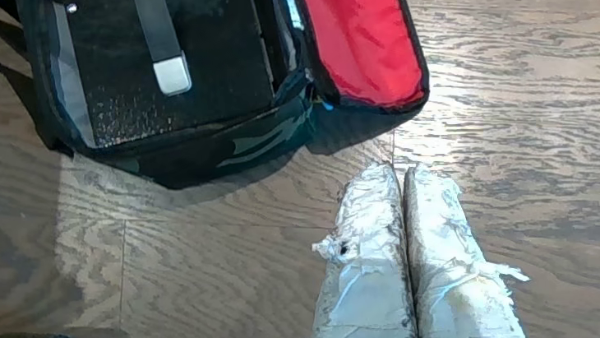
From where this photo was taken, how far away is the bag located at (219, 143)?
48.0 cm

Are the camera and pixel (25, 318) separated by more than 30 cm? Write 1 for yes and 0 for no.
1

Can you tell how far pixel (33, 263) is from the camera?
60.4 cm

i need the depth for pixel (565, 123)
55.7 cm

